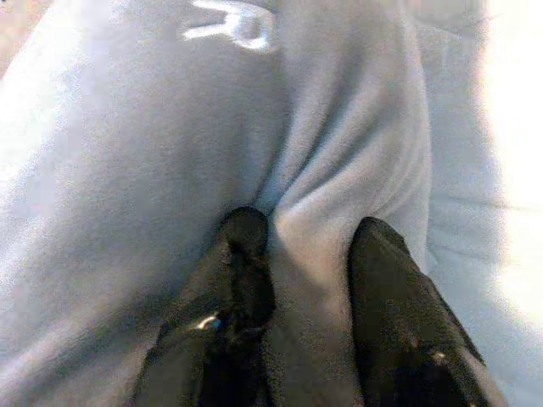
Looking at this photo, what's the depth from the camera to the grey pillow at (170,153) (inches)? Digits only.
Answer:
3.1
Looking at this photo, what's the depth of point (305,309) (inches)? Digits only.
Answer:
3.1
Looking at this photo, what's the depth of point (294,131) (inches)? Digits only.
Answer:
3.5
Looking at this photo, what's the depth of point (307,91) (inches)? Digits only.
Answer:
3.5
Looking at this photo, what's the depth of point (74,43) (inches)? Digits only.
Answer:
3.3
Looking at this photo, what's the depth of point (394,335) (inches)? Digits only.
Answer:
2.5
